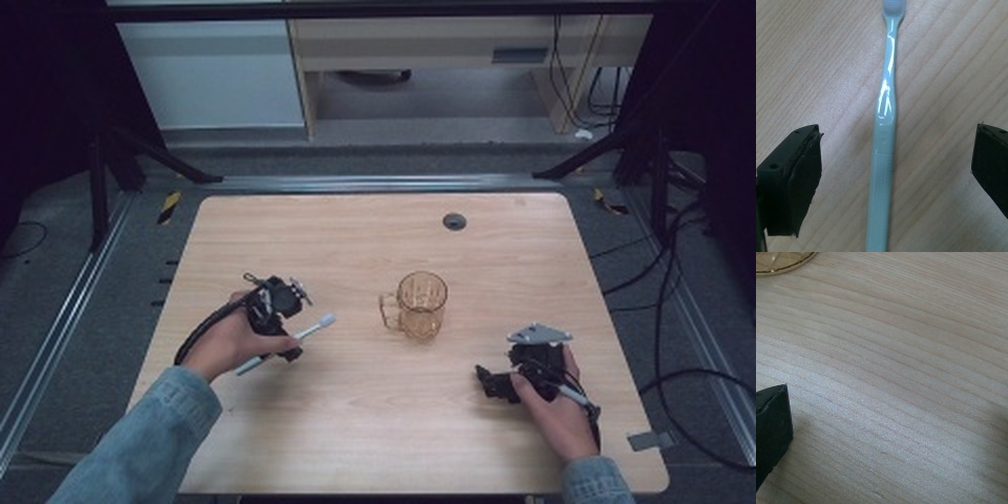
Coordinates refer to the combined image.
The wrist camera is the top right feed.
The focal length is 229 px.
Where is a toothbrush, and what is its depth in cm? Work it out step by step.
Location: (884, 136)
Opposite edges: (874, 125), (896, 126)
Apparent size = sqrt((896 - 874)**2 + (126 - 125)**2) = 22 px
True size ~ 1.3 cm
Depth = focal length * true size / apparent size = 229 * 1.3 / 22 = 13.5 cm
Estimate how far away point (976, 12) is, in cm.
12.0
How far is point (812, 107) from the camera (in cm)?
13.7
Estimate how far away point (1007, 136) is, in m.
0.08
